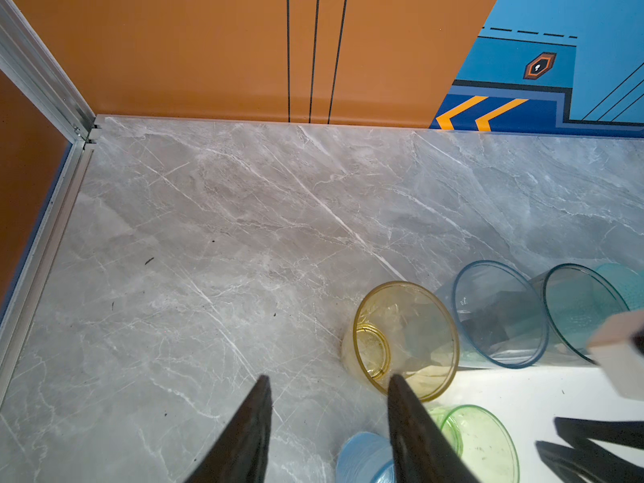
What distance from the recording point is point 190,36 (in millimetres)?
370

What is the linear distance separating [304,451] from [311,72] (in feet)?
1.555

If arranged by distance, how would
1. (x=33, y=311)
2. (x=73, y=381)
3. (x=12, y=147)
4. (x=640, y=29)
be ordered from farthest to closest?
(x=640, y=29), (x=12, y=147), (x=33, y=311), (x=73, y=381)

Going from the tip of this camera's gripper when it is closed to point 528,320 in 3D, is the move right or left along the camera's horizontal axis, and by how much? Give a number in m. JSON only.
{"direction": "right", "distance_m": 0.179}

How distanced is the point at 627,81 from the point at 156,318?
837 millimetres

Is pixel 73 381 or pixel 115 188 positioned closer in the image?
pixel 73 381

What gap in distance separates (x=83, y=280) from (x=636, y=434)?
0.508m

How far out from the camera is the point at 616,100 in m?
0.499

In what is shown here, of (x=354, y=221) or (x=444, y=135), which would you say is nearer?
(x=354, y=221)

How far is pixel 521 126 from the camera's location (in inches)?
21.24

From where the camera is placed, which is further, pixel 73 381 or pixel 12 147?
pixel 12 147

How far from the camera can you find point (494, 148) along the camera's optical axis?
0.498 metres

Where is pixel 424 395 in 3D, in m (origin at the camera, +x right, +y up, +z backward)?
(0.074, -0.103, -0.192)

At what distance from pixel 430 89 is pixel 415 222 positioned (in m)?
0.227

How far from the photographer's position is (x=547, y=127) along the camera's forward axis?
0.546 metres

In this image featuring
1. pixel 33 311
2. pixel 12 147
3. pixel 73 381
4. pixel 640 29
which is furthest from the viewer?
pixel 640 29

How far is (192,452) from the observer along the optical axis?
0.280m

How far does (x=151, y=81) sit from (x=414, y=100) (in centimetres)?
43.0

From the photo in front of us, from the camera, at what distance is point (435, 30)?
14.80 inches

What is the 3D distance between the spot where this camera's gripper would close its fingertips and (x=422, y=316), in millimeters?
171

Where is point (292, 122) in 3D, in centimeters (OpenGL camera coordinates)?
(-5.4, 20.8, -50.2)

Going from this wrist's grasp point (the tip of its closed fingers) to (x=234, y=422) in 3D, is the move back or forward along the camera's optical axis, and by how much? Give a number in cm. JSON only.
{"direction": "back", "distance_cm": 2.1}

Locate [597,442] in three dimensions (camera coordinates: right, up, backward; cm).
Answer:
(18.6, -12.6, -17.8)

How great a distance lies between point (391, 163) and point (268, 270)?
0.873 ft

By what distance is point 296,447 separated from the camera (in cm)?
28.8

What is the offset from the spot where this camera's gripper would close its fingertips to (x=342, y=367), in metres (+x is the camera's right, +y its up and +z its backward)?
(0.022, -0.090, -0.227)

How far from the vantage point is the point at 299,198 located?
41.1 centimetres
